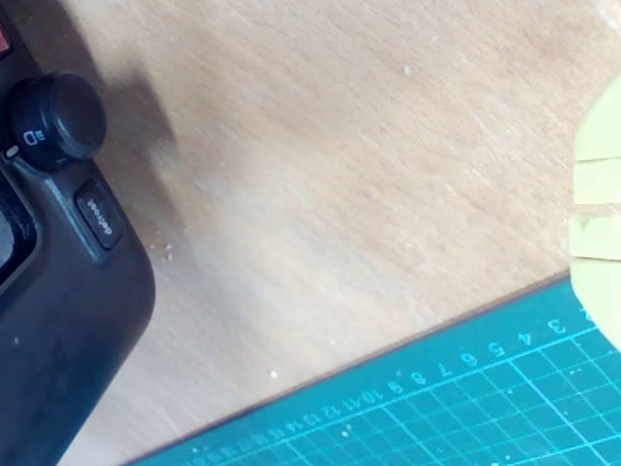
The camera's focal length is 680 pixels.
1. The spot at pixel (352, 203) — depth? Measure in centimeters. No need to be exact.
~31 cm
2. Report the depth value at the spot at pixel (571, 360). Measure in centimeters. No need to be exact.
~32 cm
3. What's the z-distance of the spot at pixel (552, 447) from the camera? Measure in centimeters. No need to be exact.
~35 cm
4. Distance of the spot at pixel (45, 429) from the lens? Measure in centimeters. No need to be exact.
~24 cm
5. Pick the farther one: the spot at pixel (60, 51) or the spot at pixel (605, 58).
The spot at pixel (60, 51)
